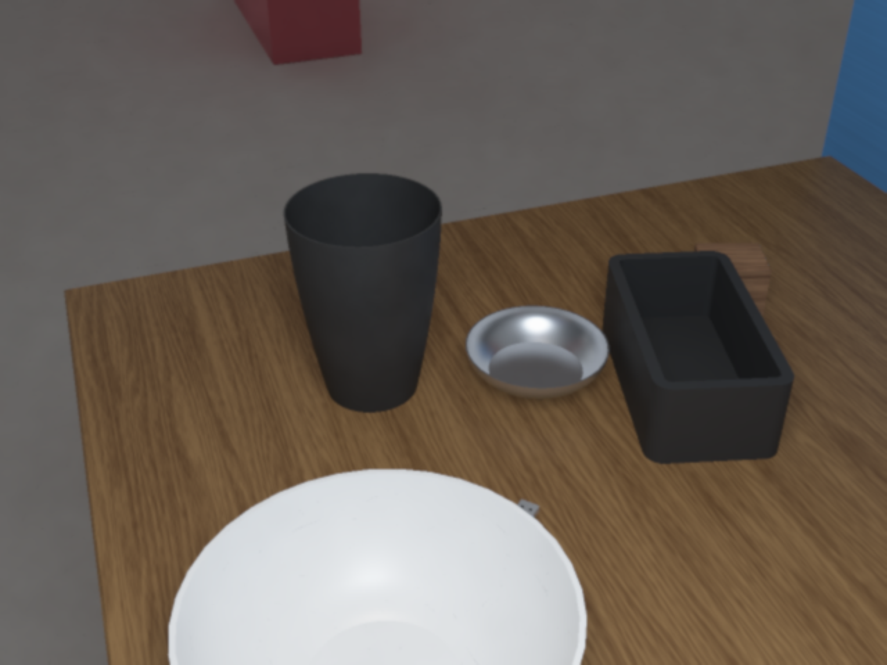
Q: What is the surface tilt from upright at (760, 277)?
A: 1°
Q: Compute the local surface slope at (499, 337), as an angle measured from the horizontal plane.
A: 44°
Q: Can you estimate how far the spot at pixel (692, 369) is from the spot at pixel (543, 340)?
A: 0.107 m
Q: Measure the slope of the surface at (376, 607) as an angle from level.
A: 12°
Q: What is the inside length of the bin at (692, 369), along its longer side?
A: 0.146 m
